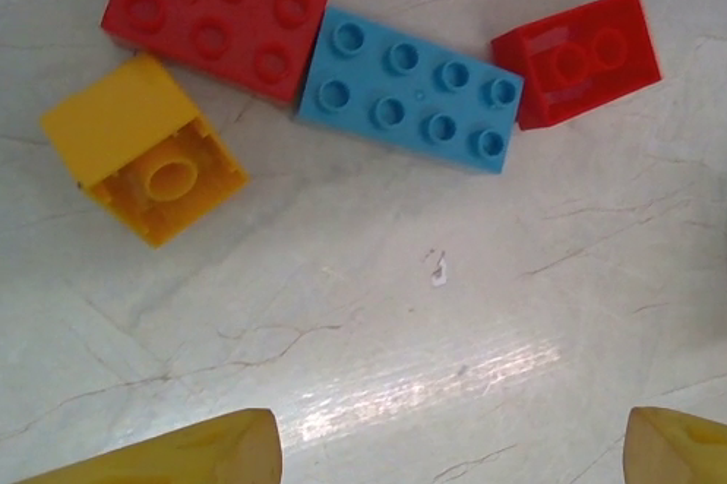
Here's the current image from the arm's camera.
### Does a push to the left in the image carry the small red brick at (575, 56) away from or toward the blue eight-stud brick at (411, 89)?
toward

### In a photo editor, should I drag the small red brick at (575, 56) left or right to bring it horizontally closer to the blue eight-stud brick at (411, 89)?
left

### In image coordinates where y increases downward, which object has the smaller y value: the red six-stud brick at (214, 6) or the blue eight-stud brick at (411, 89)?
the red six-stud brick

### If you counted objects on each side of the photo's vertical midline, which side's count, right or left, would leave out the red six-stud brick at (214, 6)?
right

